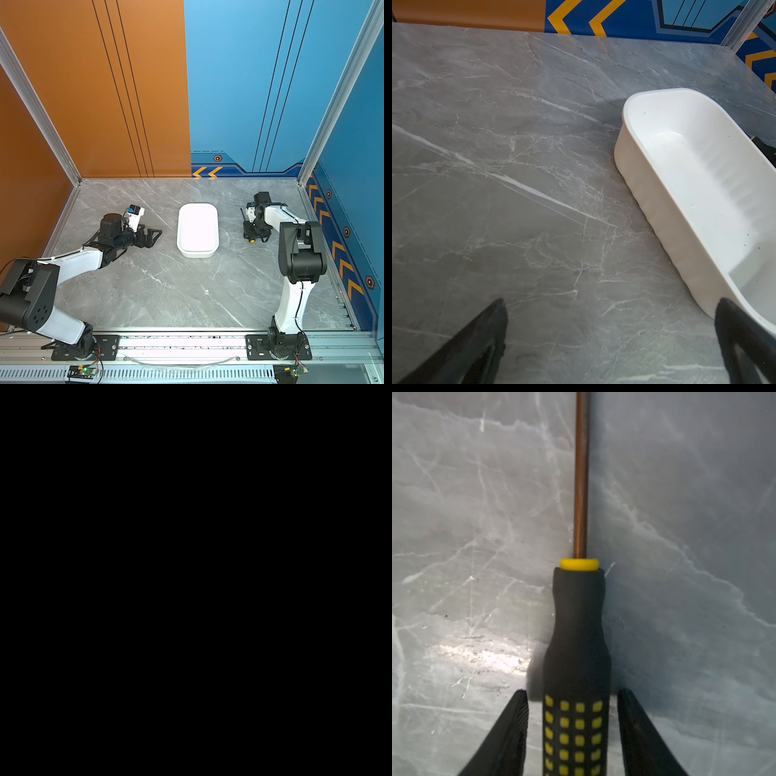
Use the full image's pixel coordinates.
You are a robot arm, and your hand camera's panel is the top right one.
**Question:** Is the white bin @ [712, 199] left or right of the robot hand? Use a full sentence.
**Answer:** To reach the white bin @ [712, 199], the hand has to go right.

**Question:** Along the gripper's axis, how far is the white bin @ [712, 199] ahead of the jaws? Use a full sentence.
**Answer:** The forward distance from the fingertips along the gripper's axis to the white bin @ [712, 199] is 19.4 cm.

